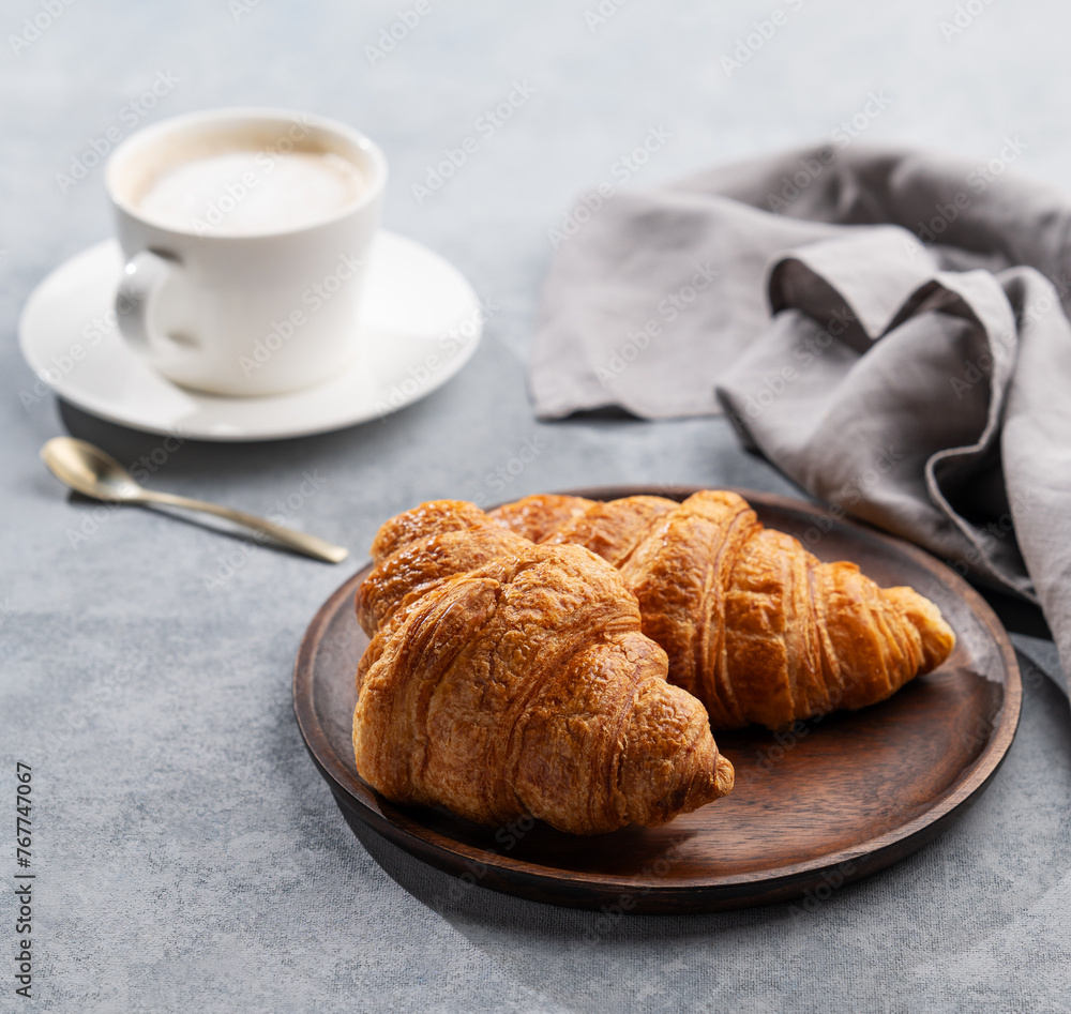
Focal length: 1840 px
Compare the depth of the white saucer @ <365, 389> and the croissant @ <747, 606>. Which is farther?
the white saucer
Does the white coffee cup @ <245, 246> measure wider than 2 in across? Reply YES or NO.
YES
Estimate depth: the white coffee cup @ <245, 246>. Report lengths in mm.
621 mm
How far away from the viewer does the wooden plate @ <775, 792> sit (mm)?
496 mm
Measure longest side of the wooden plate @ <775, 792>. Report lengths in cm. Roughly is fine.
18 cm
